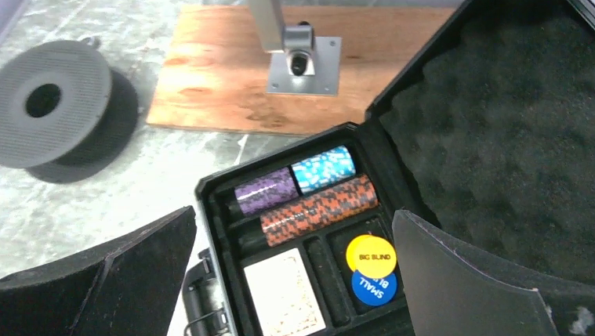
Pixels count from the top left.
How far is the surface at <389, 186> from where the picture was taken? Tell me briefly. About 37 centimetres.
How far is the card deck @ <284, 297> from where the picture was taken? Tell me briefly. About 37 centimetres.
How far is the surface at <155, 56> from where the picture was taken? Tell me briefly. About 56 centimetres.
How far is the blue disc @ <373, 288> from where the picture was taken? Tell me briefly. About 37 centimetres.
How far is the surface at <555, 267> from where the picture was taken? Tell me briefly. About 26 centimetres.
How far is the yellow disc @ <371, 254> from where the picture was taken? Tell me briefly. About 38 centimetres.
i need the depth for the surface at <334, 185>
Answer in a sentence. It's roughly 40 centimetres from the lens.
